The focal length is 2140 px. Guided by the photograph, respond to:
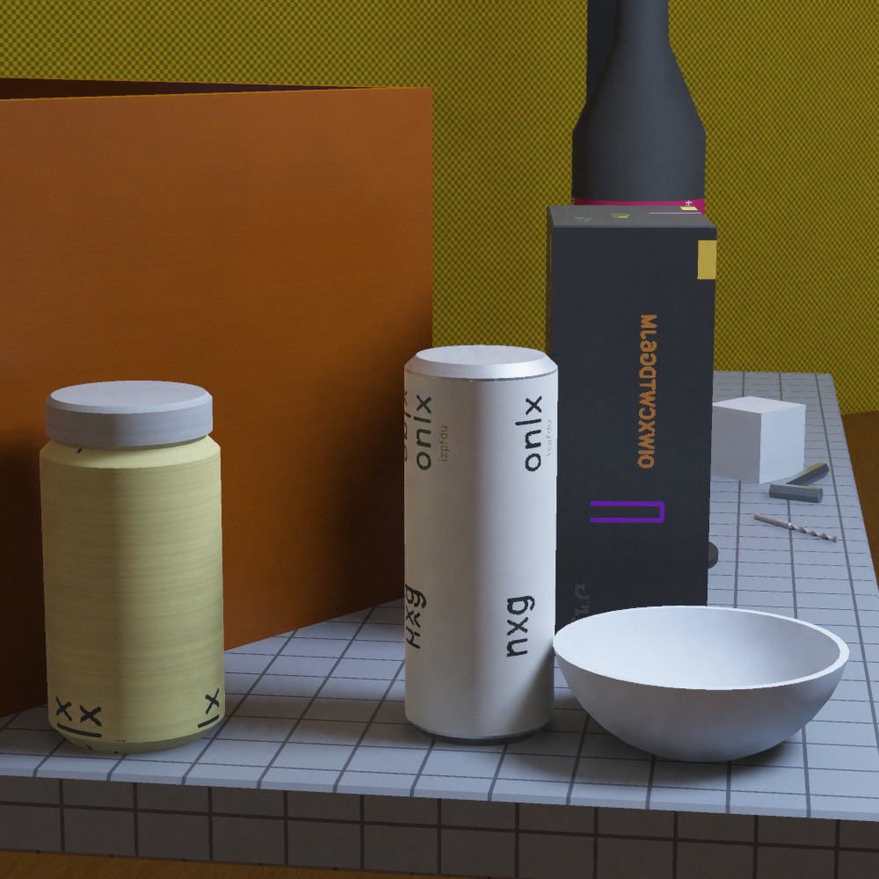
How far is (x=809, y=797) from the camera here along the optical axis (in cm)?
69.3

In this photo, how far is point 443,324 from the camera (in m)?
4.564

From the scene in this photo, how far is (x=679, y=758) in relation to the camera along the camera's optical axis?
0.723 meters

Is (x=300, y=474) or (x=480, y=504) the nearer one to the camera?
(x=480, y=504)

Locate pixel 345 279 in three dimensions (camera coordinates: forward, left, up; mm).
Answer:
(881, 39, 66)

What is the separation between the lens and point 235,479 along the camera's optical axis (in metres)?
0.847

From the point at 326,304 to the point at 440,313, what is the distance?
3.688m

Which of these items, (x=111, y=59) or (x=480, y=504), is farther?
(x=111, y=59)

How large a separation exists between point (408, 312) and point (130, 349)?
156mm

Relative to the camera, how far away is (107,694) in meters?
0.724

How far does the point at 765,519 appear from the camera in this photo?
3.528 ft

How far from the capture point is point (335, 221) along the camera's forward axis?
87.2cm

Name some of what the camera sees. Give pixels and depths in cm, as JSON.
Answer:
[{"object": "jar", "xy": [132, 565], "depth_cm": 71.5}, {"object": "box", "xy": [631, 404], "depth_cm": 82.7}]

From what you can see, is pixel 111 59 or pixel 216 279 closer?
pixel 216 279

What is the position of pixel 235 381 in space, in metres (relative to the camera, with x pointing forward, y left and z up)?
(0.840, 0.080, 0.023)

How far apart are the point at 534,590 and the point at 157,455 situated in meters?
0.137

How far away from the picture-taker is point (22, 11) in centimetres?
393.9

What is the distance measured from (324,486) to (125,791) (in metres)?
0.208
